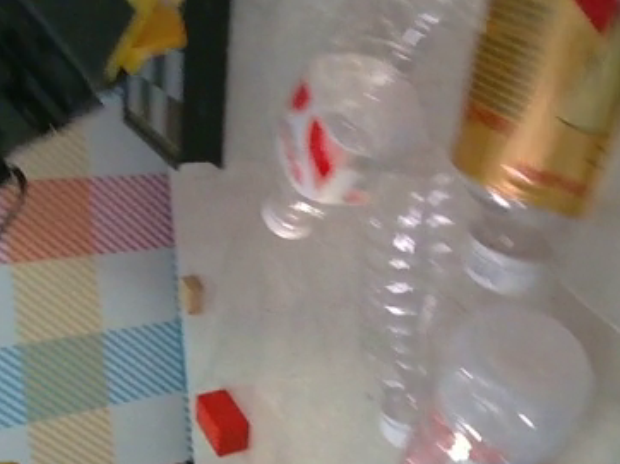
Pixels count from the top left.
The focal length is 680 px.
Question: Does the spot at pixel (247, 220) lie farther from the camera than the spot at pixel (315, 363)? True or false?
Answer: true

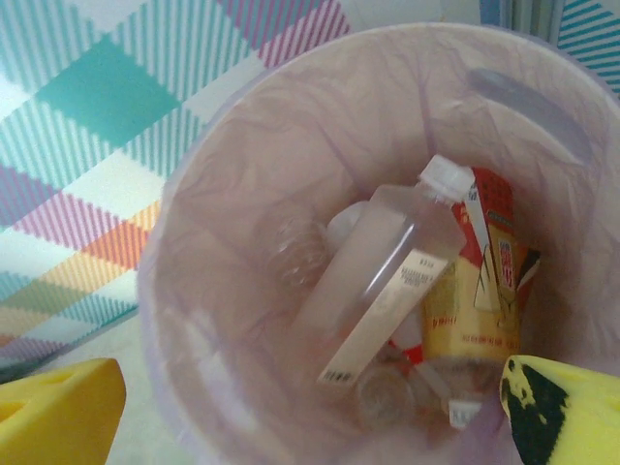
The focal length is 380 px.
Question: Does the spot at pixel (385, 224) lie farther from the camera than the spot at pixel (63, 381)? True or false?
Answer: true

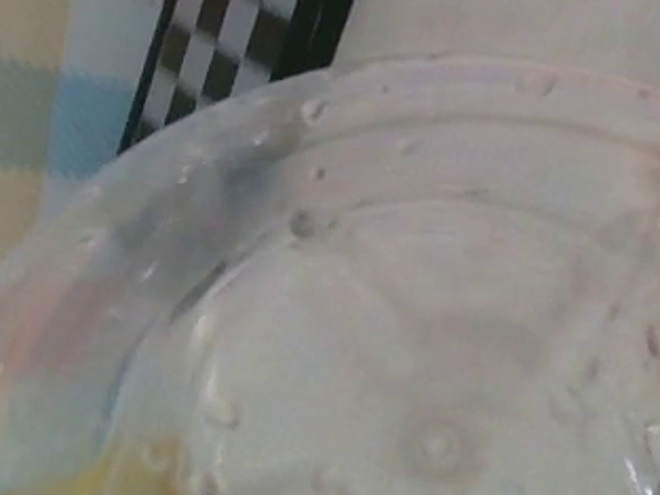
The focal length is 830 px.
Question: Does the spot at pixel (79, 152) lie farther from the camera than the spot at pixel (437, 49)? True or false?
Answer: true

